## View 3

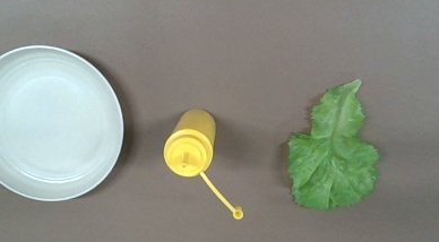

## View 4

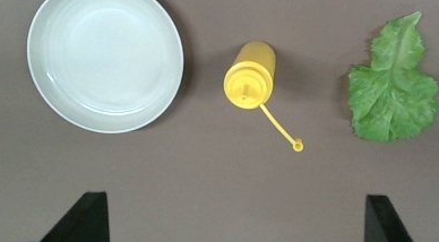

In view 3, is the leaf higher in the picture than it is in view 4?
no
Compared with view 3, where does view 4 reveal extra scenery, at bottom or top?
bottom
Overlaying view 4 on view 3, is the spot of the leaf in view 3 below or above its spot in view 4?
below
